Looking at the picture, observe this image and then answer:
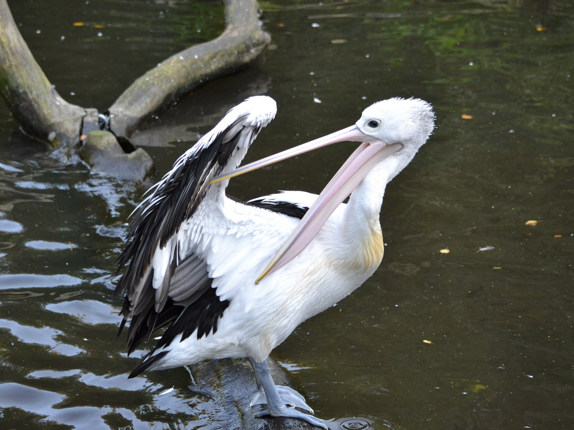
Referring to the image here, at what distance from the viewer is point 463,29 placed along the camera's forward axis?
7.80 meters

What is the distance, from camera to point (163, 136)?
542 cm

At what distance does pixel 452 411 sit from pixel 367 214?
107cm

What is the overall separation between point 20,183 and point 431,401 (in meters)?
3.15

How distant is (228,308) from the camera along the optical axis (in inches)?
103

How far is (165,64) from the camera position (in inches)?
229

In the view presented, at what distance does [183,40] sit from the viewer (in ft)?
23.9

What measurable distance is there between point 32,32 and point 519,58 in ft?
18.1

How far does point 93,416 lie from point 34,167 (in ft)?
8.26

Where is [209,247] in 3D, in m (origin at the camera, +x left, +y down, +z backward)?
(0.32, 0.13, -2.57)

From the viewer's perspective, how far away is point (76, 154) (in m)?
4.77

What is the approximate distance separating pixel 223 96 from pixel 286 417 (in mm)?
4167

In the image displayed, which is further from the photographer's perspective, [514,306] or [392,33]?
[392,33]

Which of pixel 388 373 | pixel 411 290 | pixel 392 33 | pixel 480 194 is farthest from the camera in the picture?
pixel 392 33

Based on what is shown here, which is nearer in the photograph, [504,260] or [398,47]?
[504,260]

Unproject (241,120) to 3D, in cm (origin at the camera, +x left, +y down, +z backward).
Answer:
(16, -33, -219)

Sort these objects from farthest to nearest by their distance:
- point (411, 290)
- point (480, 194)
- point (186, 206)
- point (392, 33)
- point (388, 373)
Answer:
point (392, 33)
point (480, 194)
point (411, 290)
point (388, 373)
point (186, 206)

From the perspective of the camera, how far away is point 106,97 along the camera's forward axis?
19.4ft

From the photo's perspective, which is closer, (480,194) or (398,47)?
(480,194)

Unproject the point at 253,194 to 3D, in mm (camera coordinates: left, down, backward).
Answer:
(241, -146, -4557)

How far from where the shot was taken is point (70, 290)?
3504 millimetres

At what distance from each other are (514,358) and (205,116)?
3610 millimetres

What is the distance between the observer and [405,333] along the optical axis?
3440mm
